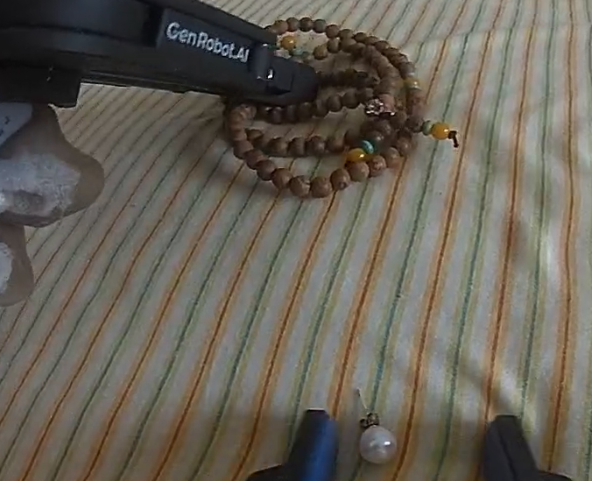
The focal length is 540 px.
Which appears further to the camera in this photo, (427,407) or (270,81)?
(270,81)

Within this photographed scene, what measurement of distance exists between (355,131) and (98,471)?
13.5 cm

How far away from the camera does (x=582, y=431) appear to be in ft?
0.341

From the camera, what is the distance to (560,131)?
0.170m

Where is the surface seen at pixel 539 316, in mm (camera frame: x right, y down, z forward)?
(61, 19, 126)

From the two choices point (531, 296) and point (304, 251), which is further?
point (304, 251)

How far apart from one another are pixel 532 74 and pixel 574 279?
0.338 feet

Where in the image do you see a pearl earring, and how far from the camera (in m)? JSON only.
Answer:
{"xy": [377, 445], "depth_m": 0.114}

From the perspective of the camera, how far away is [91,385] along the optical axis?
0.463 feet

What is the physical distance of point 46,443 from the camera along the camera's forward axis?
13.1 cm

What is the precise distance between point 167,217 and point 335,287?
2.64 inches

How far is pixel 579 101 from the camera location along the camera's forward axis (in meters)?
0.180

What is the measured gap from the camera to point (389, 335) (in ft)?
0.436

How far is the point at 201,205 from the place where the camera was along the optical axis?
18.0 cm

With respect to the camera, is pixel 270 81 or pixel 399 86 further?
pixel 399 86

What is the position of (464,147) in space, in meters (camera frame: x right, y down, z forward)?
(0.055, -0.032, 0.173)

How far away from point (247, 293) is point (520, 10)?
0.656 feet

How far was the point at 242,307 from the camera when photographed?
0.489 feet
